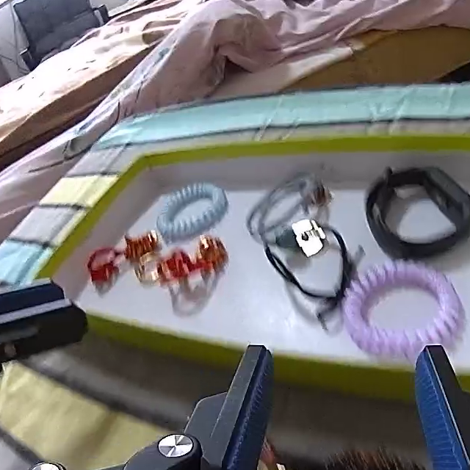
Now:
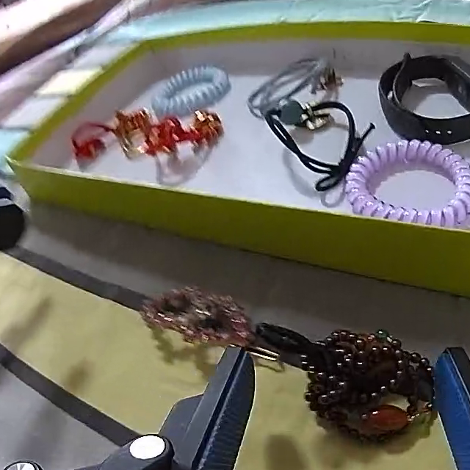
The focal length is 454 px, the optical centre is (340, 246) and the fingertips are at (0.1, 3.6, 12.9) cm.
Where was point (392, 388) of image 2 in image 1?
out of view
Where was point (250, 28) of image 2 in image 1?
[241, 144]
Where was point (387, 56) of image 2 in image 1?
[371, 169]
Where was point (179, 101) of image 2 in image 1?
[183, 225]
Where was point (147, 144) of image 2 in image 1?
[160, 274]
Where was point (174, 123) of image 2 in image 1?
[182, 256]
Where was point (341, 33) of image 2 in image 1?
[327, 147]
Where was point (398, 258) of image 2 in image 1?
[390, 387]
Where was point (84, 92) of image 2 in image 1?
[95, 208]
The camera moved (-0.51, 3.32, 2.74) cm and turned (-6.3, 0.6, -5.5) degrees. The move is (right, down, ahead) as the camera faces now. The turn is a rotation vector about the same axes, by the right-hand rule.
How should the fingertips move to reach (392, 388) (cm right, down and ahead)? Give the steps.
Match in image 1: out of view, so can't triangulate
Depth ~ 12.5 cm
Right of the camera ~ 1.5 cm
Down from the camera ~ 4.1 cm
Offset = (right, down, depth) - fingertips = (1.5, 4.1, 12.5) - (0.1, 3.6, 12.9) = (1.4, 0.5, -0.4) cm
Would closing now pinch that exact spot? yes
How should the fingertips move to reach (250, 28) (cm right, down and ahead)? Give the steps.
Match in image 1: (241, 144)
Lens distortion: too large to triangulate
Depth ~ 27.1 cm
Right of the camera ~ -6.0 cm
Down from the camera ~ -14.4 cm
Offset = (right, down, depth) - fingertips = (-6.0, -14.4, 27.1) - (0.1, 3.6, 12.9) = (-6.1, -18.0, 14.2) cm
Would closing now pinch that exact spot? no
